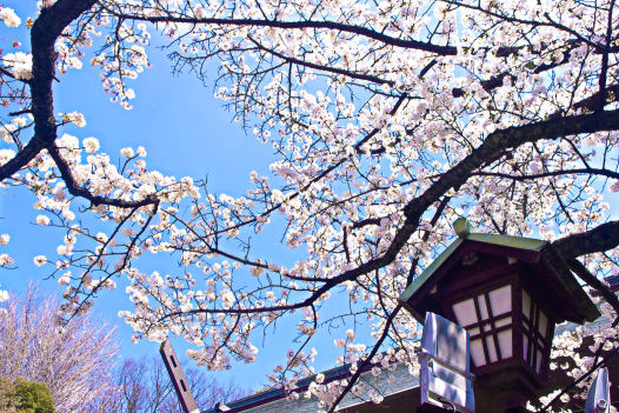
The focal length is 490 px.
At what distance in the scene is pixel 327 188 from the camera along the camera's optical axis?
5.38 metres

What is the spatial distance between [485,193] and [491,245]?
3.25 metres

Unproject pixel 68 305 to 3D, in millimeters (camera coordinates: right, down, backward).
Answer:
(-2244, 926, -4677)

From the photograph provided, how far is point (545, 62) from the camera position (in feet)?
14.0

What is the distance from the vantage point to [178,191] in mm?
5180

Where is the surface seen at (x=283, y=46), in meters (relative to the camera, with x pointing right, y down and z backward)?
(-0.28, -1.74, -5.45)

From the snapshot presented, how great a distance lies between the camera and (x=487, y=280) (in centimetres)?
203

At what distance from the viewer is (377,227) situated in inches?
203

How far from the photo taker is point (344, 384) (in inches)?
215

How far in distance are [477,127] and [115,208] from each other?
12.1ft

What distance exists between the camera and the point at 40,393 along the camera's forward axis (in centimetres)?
1385

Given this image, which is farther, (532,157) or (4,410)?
(4,410)

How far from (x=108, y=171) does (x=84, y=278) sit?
106 centimetres

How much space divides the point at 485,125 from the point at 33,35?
12.2 feet

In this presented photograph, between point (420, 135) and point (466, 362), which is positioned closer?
point (466, 362)

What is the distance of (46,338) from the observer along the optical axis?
56.7 ft

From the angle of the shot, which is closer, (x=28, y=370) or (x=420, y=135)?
(x=420, y=135)

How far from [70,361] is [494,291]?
19.0 meters

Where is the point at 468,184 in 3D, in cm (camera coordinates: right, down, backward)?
(164, -23, -501)

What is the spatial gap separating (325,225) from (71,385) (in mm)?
15858

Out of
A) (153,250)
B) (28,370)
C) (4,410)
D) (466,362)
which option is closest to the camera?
(466,362)

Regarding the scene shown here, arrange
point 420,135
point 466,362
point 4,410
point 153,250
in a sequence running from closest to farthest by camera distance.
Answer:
point 466,362
point 420,135
point 153,250
point 4,410

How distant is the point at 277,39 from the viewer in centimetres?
544
